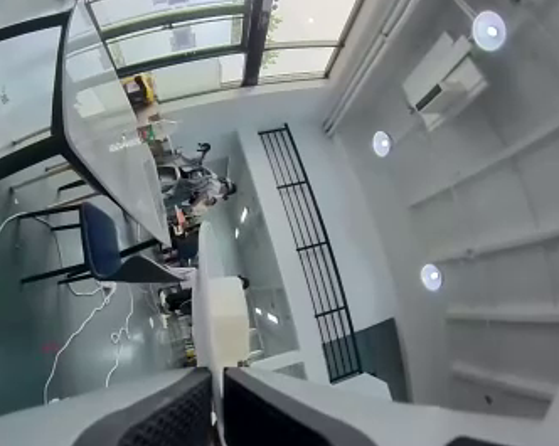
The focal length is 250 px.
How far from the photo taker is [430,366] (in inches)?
222.36

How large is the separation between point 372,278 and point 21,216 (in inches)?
247.06

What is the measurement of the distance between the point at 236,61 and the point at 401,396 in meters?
8.31

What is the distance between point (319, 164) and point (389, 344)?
460.0 centimetres

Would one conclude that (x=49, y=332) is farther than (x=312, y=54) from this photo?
No

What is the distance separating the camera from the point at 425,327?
5.82m

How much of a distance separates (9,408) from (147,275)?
0.84 m

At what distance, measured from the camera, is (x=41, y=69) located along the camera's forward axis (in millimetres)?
1187

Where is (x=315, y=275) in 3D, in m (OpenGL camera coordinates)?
(0.810, -1.130, -5.620)

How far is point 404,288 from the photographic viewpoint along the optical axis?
19.578 ft

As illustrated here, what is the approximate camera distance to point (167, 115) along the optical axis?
4.40 metres

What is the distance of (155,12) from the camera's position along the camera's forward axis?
2.80 metres

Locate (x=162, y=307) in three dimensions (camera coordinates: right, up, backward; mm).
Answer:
(-1854, -1381, -3684)

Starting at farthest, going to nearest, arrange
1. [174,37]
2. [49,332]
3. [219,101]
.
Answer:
[219,101] → [174,37] → [49,332]

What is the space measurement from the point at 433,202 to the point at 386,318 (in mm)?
2814

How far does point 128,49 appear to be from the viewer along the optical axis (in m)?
3.11

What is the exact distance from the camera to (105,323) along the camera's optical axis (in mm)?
1614

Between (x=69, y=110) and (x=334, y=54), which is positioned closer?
(x=69, y=110)

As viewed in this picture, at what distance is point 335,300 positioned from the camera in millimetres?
5599

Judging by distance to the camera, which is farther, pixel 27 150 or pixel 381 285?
pixel 381 285

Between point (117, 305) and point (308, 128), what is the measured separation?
19.421ft

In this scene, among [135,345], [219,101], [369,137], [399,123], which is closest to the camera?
[135,345]

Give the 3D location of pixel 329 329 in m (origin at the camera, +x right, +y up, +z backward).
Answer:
(1.153, -2.294, -5.441)
